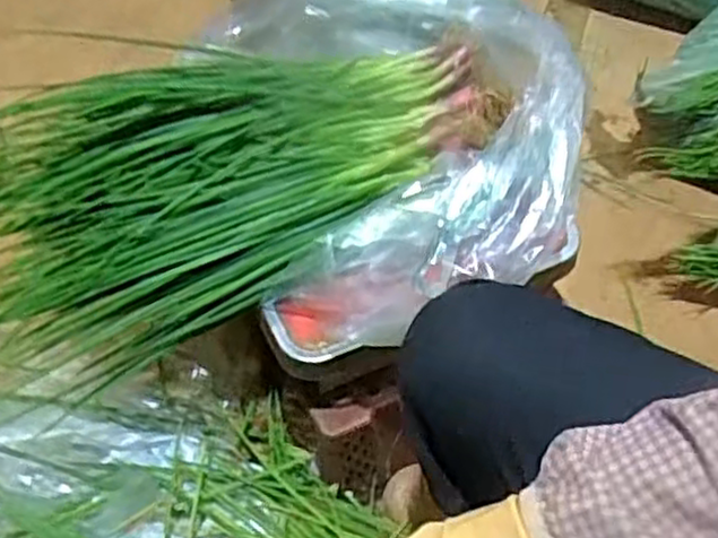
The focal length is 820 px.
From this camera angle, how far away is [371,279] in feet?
2.09

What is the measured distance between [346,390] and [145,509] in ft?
0.73

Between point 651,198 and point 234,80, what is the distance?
0.59 m

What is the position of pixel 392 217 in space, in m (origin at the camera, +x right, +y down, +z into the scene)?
(0.027, -0.040, 0.646)

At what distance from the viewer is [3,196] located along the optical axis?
78.1cm

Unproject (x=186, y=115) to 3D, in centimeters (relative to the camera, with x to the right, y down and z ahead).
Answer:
(-16.5, -14.6, 78.4)

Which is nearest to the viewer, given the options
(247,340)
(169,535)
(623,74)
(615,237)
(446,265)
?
(446,265)

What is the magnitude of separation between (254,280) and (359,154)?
0.492 feet

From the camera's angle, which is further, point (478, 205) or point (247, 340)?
point (247, 340)

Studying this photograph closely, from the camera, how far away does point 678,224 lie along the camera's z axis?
1065 mm

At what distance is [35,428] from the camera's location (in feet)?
2.61

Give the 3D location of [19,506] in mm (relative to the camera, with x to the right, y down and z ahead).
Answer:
(-332, 233, 805)

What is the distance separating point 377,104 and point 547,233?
9.58 inches

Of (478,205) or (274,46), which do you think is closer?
(478,205)

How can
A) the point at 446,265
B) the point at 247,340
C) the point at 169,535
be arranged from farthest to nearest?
the point at 247,340
the point at 169,535
the point at 446,265

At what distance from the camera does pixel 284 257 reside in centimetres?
70.8

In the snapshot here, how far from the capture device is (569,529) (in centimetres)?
37.0

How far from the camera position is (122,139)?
0.78m

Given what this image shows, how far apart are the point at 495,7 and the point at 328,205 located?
10.89 inches

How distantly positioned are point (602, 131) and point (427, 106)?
474 millimetres

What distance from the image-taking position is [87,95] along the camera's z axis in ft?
2.60

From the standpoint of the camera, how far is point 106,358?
70.3cm
